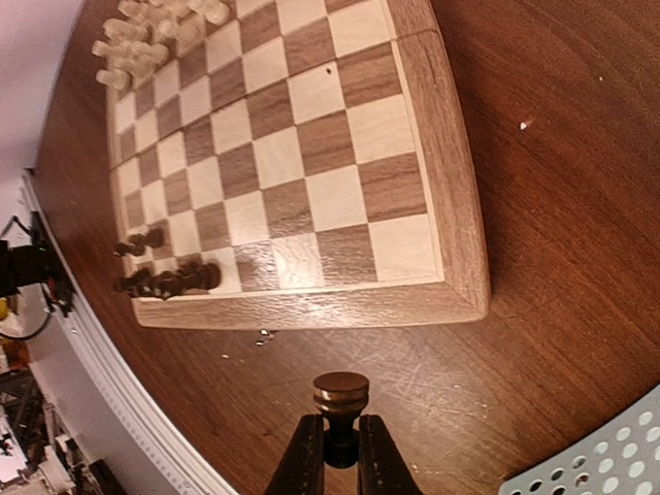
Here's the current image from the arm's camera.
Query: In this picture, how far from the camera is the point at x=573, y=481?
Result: Close to 5.0 inches.
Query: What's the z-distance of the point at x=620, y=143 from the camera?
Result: The camera is 5.2 inches from the point at x=620, y=143.
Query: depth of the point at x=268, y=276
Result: Maybe 8.1 inches.
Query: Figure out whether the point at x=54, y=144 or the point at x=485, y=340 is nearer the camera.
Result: It's the point at x=485, y=340.
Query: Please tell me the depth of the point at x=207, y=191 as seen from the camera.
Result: It's 8.6 inches away.
